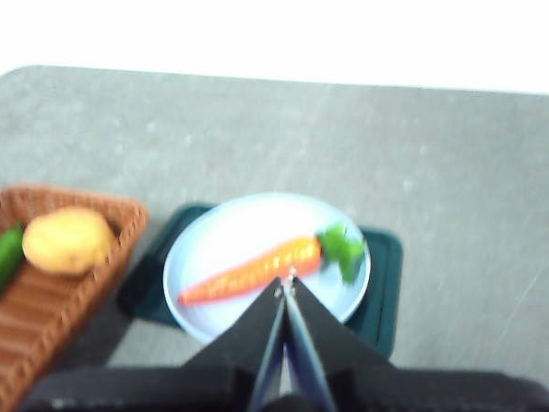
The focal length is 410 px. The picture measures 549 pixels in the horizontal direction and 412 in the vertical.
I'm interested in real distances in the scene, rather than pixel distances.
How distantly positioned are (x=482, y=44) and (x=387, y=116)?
0.601ft

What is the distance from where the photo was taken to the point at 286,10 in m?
0.686

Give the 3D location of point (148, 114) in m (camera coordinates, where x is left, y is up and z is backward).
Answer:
(0.211, 0.153, -0.702)

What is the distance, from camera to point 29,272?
17.17 inches

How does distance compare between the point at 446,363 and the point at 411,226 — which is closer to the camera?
the point at 446,363

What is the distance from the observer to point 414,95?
680 millimetres

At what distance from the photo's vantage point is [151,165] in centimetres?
58.9

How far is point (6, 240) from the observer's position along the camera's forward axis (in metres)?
0.424

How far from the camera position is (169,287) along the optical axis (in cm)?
38.5

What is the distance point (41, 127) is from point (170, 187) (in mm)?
307

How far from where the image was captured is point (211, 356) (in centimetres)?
8.3

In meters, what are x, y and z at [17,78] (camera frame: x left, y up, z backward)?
(0.519, 0.256, -0.857)

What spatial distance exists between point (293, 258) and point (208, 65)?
20.88 inches

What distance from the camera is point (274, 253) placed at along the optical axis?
39.3cm

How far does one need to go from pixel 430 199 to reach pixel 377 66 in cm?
31.2

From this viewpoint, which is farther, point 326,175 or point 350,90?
point 350,90

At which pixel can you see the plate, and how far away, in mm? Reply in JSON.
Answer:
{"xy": [214, 247], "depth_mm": 443}

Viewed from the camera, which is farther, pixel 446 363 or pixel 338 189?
pixel 338 189
